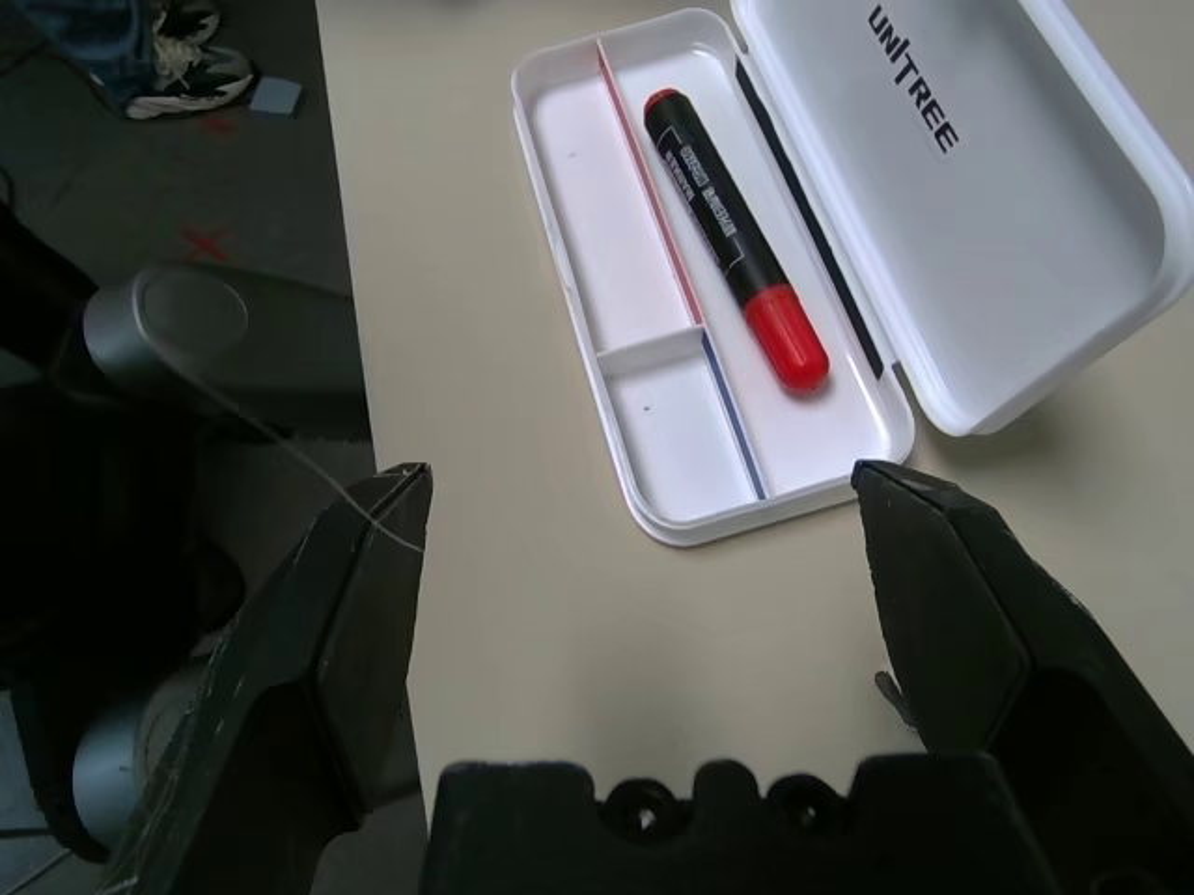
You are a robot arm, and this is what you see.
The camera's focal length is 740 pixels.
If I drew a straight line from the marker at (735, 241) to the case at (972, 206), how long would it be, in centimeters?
~7.1 cm

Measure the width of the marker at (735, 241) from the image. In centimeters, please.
It's about 1.7 cm across.

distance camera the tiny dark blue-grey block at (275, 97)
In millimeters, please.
Looks like 1271 mm.

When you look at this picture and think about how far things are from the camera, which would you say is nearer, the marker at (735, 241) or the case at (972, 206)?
It's the case.

